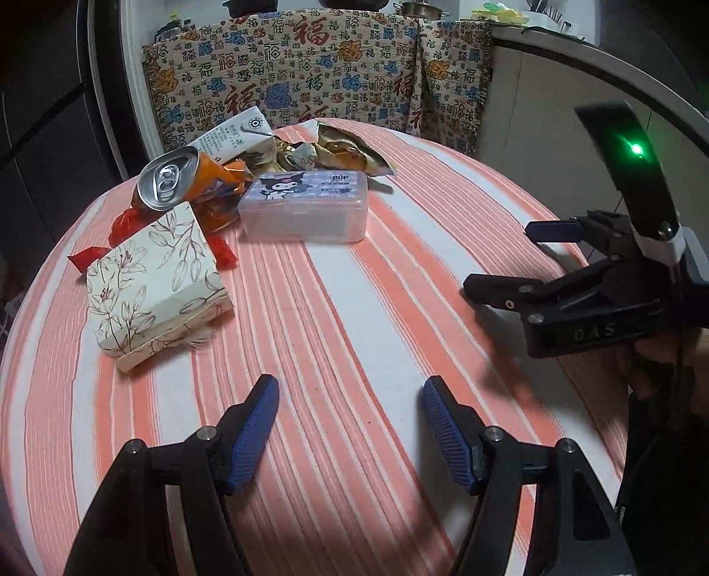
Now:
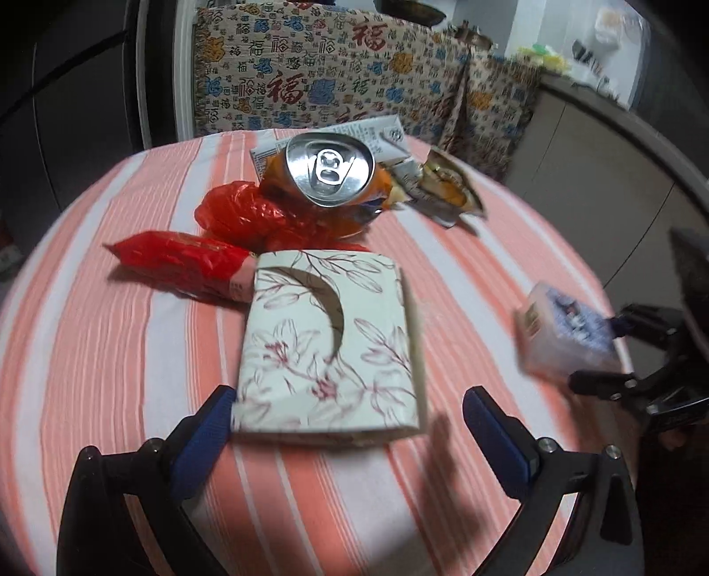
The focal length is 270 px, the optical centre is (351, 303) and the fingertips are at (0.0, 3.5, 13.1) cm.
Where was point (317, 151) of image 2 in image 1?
[161, 169]
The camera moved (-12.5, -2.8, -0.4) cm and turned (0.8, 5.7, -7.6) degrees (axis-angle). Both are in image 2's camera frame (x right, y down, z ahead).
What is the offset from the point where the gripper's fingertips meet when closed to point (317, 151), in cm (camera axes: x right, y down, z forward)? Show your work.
Match in image 1: (161, 169)
Lens distortion: too large to triangulate
Estimated depth ≈ 13.1 cm
Right of the camera ≈ -1.8 cm
Down from the camera ≈ -8.4 cm
From the fingertips = (right, down, depth) - fingertips = (-1.8, -8.4, 13.1) - (0.0, 3.5, 13.1) = (-1.8, -11.9, 0.0) cm
Between the fingers? no
